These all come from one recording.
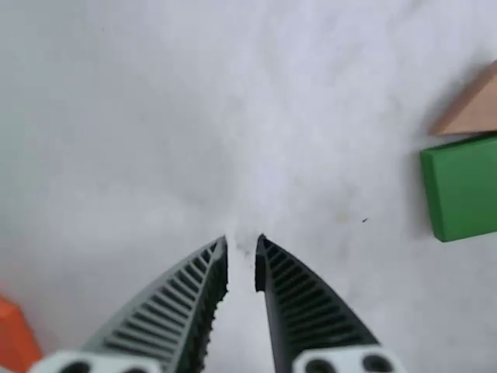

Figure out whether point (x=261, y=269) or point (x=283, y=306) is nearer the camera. point (x=283, y=306)
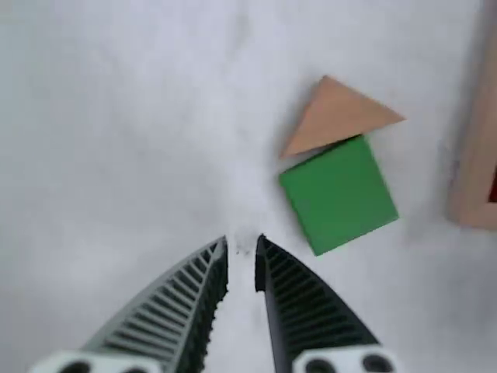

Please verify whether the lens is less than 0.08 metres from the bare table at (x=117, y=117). no
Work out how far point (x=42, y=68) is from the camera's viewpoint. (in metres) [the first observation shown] 0.132 metres
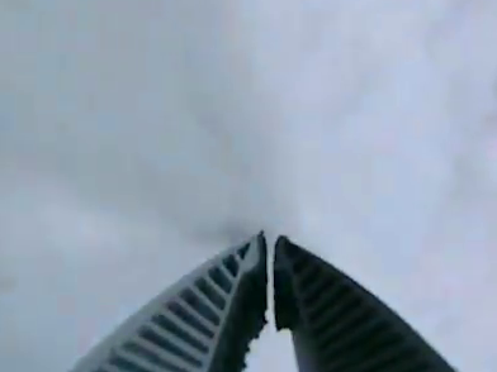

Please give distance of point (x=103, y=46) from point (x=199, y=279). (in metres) 0.048 metres
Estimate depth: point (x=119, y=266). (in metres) 0.135 metres
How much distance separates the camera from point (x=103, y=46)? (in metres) 0.112 metres
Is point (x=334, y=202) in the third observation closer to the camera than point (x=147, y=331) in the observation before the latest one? no
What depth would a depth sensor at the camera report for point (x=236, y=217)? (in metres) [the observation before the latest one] 0.141 metres
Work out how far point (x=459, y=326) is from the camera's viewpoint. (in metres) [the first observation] 0.143 metres
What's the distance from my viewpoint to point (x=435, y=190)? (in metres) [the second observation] 0.135 metres
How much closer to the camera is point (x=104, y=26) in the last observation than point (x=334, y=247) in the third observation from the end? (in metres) 0.029 metres
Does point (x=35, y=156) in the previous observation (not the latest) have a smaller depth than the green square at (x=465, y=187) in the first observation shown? no
